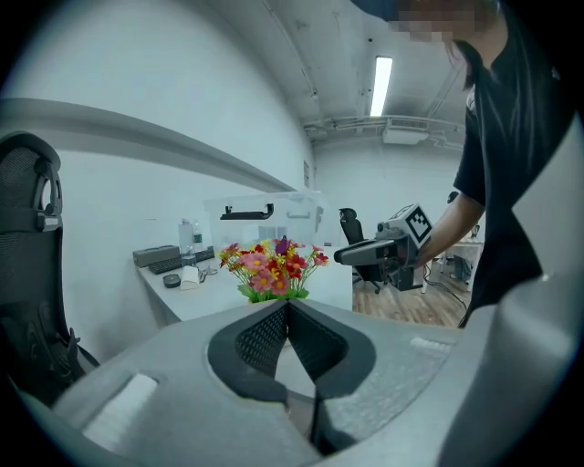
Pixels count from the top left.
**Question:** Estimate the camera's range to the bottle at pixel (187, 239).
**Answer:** 19.7 in

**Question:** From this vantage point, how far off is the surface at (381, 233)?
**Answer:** 10.1 in

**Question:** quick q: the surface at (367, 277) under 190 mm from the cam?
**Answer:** no

